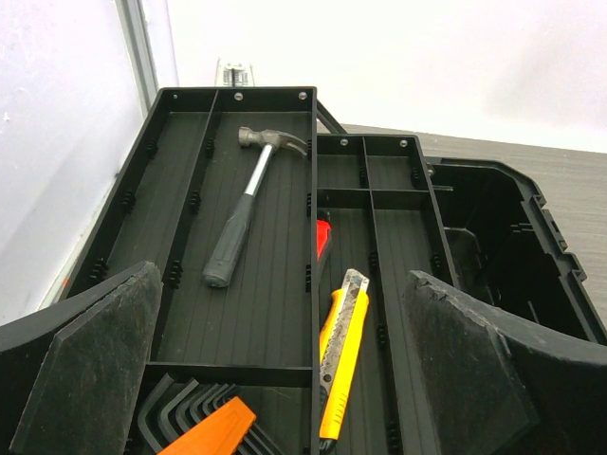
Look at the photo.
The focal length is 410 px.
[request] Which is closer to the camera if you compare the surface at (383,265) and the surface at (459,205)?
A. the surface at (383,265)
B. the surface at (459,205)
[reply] A
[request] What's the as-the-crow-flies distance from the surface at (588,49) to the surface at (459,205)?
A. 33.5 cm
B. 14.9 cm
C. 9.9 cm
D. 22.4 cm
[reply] A
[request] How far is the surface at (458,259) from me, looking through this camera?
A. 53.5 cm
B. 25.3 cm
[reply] A
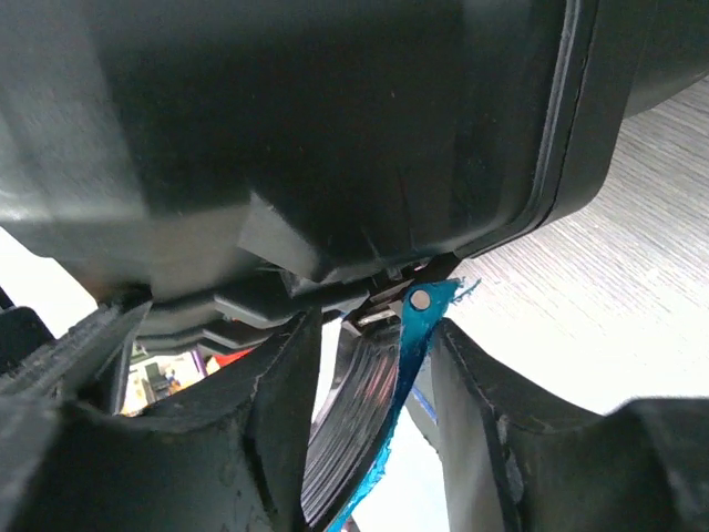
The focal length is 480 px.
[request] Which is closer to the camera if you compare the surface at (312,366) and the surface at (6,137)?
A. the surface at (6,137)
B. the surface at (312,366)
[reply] A
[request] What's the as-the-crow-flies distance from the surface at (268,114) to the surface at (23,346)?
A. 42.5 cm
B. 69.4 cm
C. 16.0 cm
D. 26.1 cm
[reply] C
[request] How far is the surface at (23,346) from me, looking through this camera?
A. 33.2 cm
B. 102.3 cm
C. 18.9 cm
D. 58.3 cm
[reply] C
